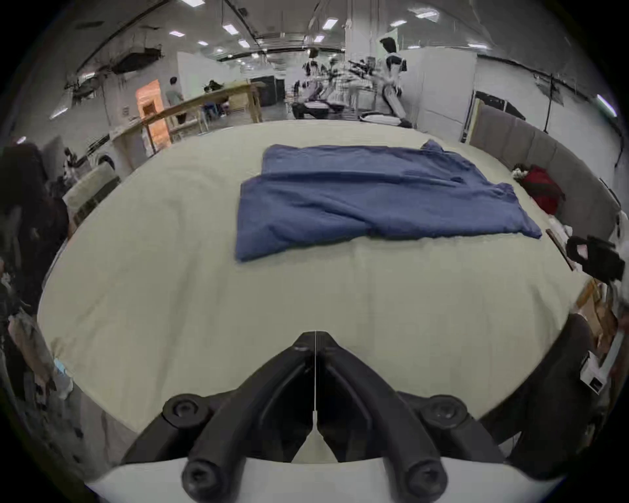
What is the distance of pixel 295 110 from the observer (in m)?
2.829

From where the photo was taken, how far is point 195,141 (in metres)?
0.614

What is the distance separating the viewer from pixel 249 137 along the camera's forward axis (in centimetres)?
52.0

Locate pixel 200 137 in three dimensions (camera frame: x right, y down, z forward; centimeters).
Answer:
(-54.5, -54.4, 66.5)

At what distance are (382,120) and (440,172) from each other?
224.1 centimetres

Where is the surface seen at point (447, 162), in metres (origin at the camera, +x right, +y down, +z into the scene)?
(0.357, -0.241, 0.380)

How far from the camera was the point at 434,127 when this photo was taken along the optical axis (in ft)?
7.025

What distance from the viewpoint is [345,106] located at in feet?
11.699

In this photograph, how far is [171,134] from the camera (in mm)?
1870

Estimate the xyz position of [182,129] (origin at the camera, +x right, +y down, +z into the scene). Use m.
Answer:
(-1.942, -1.809, 1.879)

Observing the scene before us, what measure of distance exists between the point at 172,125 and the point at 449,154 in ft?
11.006

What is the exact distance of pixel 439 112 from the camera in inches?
75.03

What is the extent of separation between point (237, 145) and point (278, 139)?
0.405 feet

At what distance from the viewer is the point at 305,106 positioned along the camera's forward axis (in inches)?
108.23

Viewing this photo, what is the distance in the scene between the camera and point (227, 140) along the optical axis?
0.520 meters
